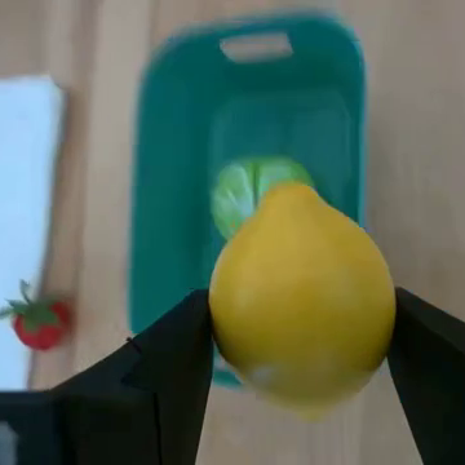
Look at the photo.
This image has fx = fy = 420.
Prompt: Suppose you list the objects from nearest to farthest relative to the camera. Is the yellow oval toy lemon listed earlier than the strawberry at [41, 317]?
Response: Yes

Prompt: Would pushing the yellow oval toy lemon to the right, as seen from the camera, move it toward the strawberry at [41, 317]?
Response: No

Prompt: If a laser pointer's dot moved from the strawberry at [41, 317] to the yellow oval toy lemon on a screen displaying this picture, would it travel right or left?
Response: Right

Prompt: Is it correct to say that the strawberry at [41, 317] sits nearer to the camera than the yellow oval toy lemon?
Response: No

